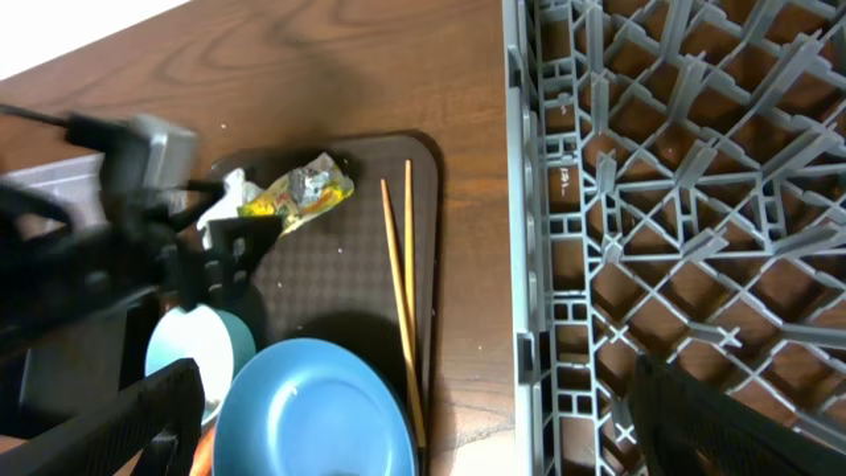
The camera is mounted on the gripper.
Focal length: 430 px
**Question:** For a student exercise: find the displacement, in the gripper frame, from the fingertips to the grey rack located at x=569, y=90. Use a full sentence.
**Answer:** The grey rack is 4.9 in to the right, 1.3 in up and 12.0 in forward.

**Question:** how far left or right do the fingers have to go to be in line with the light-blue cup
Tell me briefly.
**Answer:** Probably 9.1 in to the left.

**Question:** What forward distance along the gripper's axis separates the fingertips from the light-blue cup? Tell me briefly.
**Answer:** Estimated 11.7 in.

